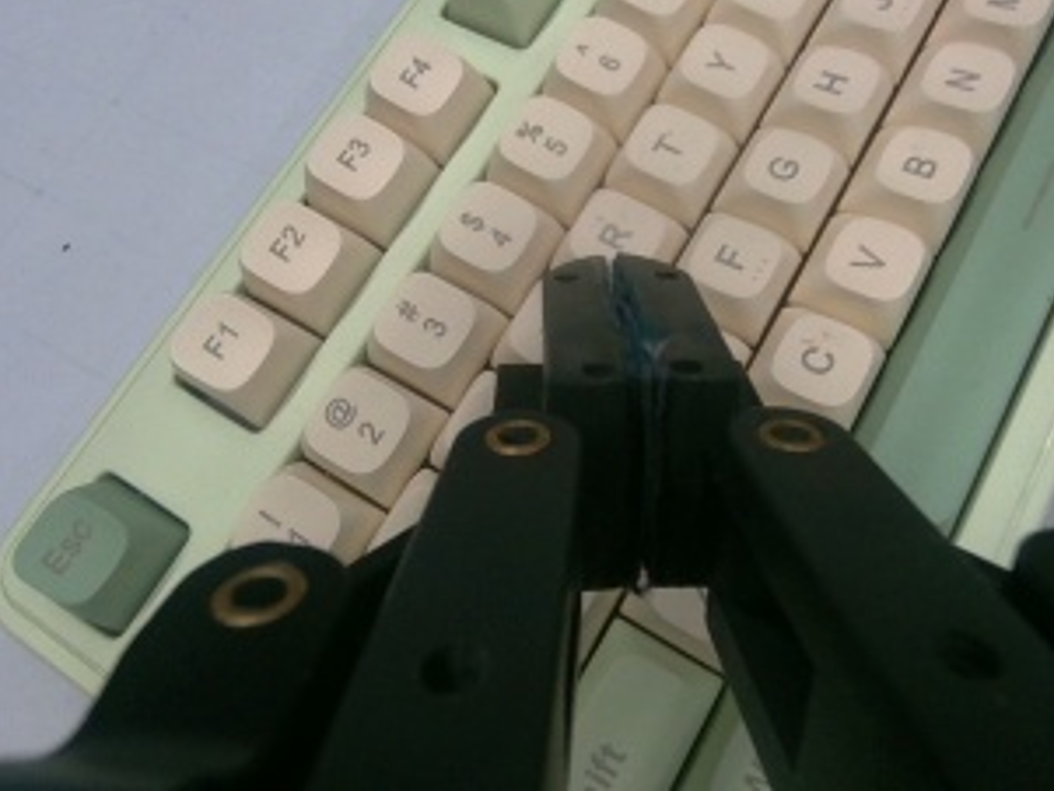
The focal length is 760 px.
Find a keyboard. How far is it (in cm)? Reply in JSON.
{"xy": [884, 134], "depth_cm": 12.8}
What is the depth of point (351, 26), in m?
0.192
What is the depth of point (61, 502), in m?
0.114
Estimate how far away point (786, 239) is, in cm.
12.3
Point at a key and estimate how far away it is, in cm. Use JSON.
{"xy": [239, 348], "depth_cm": 12.1}
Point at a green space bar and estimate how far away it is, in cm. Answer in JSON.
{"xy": [961, 358], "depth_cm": 11.3}
